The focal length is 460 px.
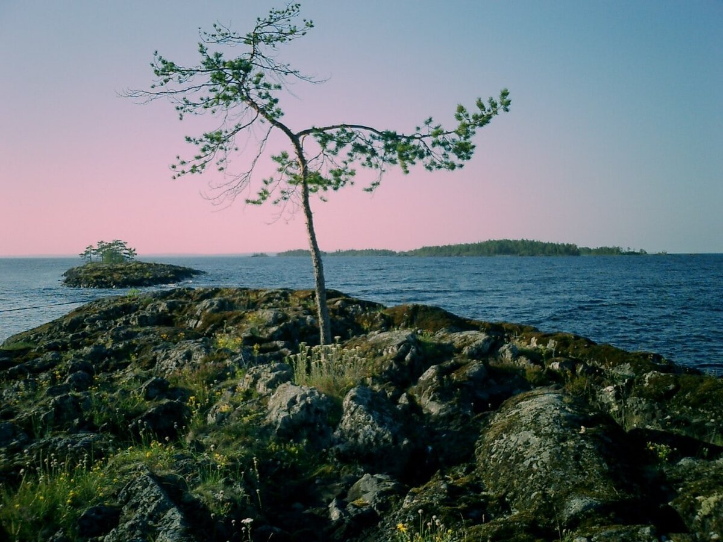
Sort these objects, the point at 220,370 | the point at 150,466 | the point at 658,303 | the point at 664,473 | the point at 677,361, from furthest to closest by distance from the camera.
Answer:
the point at 658,303 > the point at 677,361 > the point at 220,370 > the point at 150,466 > the point at 664,473

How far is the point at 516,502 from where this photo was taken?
5.59 m

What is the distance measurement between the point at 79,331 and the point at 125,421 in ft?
42.0

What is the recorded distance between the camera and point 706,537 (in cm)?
452

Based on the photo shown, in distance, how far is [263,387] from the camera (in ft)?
33.7

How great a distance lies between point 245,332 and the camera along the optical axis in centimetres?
1620

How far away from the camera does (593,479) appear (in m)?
5.51

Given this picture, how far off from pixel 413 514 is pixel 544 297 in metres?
49.0

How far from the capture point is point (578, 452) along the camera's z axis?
19.4ft

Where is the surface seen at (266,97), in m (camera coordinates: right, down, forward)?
(-2.82, -5.11, 13.56)

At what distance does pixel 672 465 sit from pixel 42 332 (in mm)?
24311

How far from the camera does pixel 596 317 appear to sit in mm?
36906

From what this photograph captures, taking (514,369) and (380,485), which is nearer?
(380,485)

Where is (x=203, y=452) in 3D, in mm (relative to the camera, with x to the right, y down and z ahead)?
(-2655, 3049, 7719)

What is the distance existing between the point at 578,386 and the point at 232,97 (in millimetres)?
11632

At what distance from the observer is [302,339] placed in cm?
1603

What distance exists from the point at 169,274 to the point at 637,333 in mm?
70190

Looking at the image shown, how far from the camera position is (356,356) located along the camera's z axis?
1163cm

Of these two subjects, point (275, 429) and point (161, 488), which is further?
point (275, 429)

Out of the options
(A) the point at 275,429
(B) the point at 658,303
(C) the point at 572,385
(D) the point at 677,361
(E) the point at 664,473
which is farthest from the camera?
(B) the point at 658,303

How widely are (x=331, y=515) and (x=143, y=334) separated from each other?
13385 millimetres

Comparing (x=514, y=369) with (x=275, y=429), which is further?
(x=514, y=369)

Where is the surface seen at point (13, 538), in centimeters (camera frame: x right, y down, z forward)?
(-415, 319, 548)
